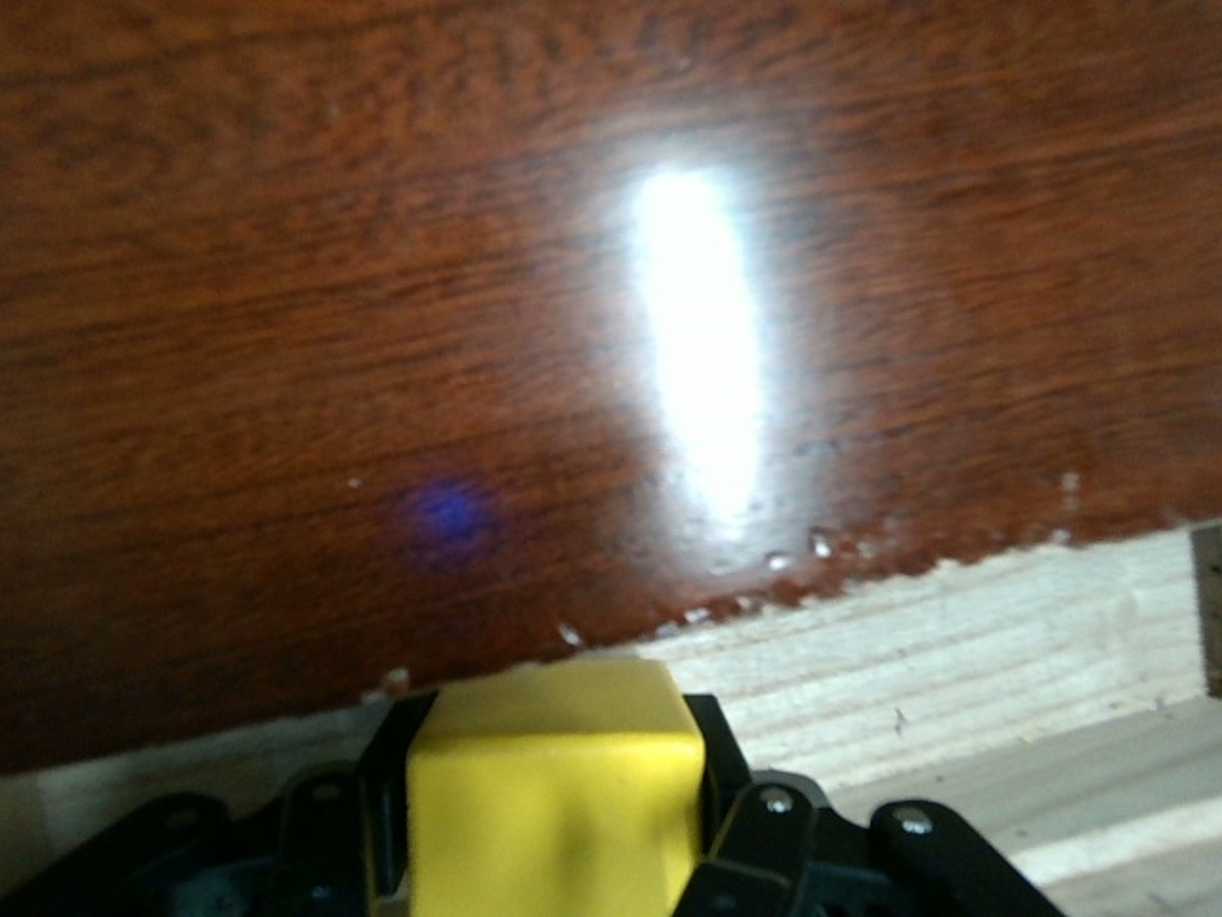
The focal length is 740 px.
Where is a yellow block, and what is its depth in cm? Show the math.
Pixel: (554, 774)
Opposite edges: (409, 788), (697, 788)
Size in the image = 697 - 409 = 288 px
Real size: about 4.7 cm
Distance = focal length * real size / size in the image = 740 * 4.7 / 288 = 12.1 cm
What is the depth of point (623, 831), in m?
0.120
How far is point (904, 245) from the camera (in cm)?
9.9
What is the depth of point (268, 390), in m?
0.086
